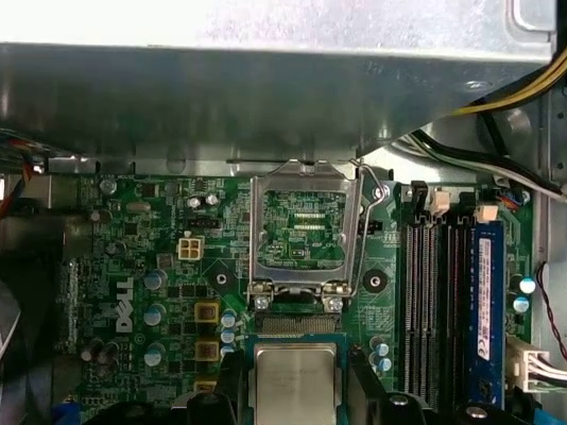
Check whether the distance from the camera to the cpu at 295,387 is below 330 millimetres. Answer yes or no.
Yes.
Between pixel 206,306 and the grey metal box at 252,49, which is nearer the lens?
grey metal box at 252,49
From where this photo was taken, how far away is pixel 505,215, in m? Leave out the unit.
0.213
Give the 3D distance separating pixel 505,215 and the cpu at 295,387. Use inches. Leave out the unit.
5.5
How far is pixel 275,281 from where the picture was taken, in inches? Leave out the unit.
7.9
